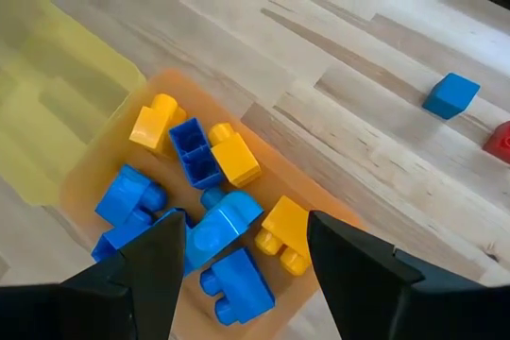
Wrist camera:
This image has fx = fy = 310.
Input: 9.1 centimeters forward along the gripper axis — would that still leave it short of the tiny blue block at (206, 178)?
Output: Yep.
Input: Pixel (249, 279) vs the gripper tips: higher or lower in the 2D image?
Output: Lower.
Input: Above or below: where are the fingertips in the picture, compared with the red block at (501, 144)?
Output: Below.
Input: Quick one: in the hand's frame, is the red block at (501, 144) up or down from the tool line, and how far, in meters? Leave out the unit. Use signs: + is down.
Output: 0.024
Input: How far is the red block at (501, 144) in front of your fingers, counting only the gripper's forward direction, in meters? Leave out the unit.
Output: 0.188
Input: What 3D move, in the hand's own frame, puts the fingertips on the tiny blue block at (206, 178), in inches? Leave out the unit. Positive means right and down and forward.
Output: [-1.0, 2.4, 7.5]
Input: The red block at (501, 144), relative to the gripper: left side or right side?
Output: right
